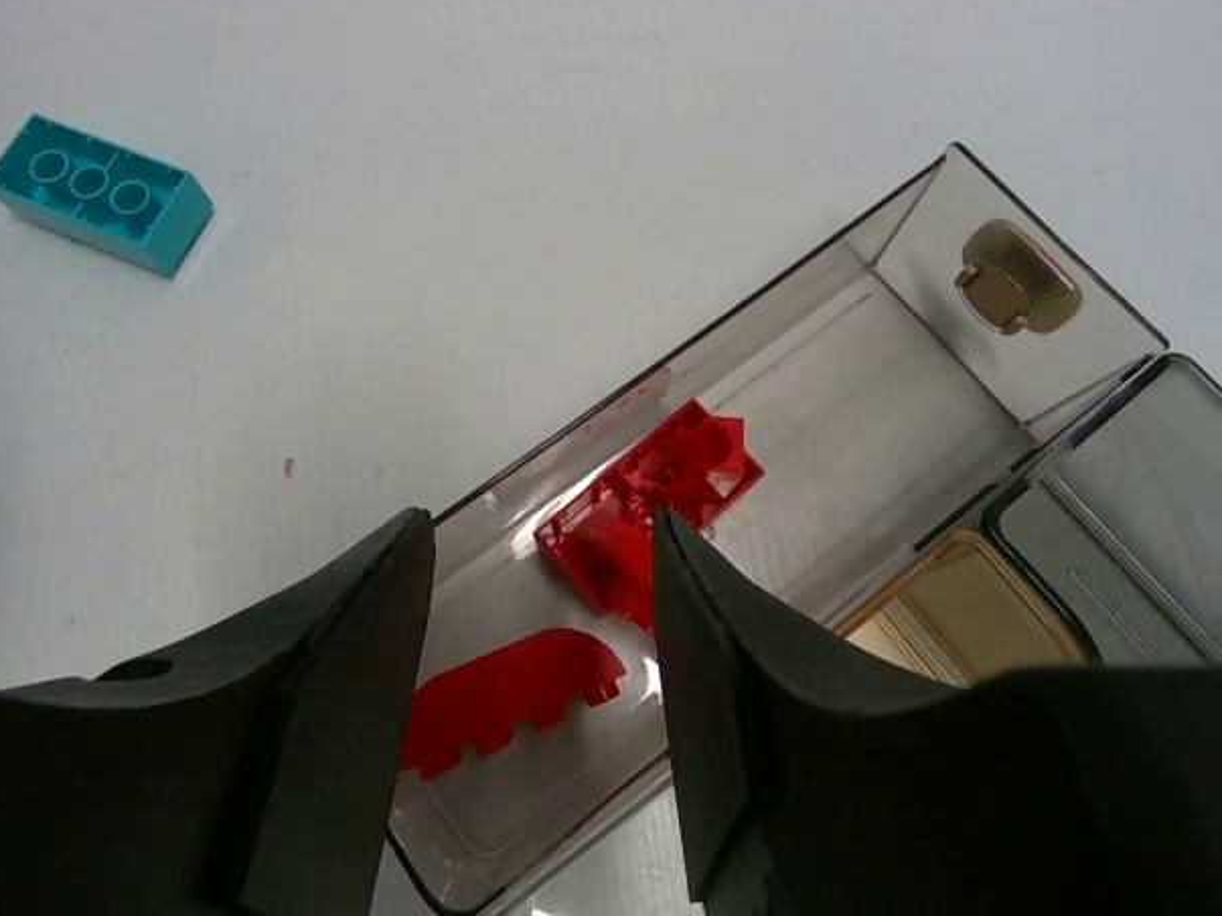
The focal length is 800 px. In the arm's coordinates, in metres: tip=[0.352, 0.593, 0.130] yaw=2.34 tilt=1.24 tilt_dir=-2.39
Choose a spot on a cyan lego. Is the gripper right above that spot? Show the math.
Cyan lego: at (75, 185)
Going straight down, the gripper lands at: (542, 610)
Error right in the picture ≈ -0.163 m
Error up in the picture ≈ 0.138 m
Picture right, in the arm's axes = (cos(yaw), sin(yaw)) = (cos(2.34), sin(2.34)) = (-0.696, 0.718)
Picture up, in the arm's axes = (-sin(yaw), cos(yaw)) = (-0.718, -0.696)
Move = error right × picture right + error up × picture up = -0.163 × (-0.696, 0.718) + 0.138 × (-0.718, -0.696) = (0.014, -0.213) m
New position = tip + move = (0.352, 0.593) + (0.014, -0.213) = (0.366, 0.380) m
Length of the move = √(0.014² + (-0.213)²) = 0.213 m
Lined up (within 0.02 m)? 0.213 ≥ 0.02, so no
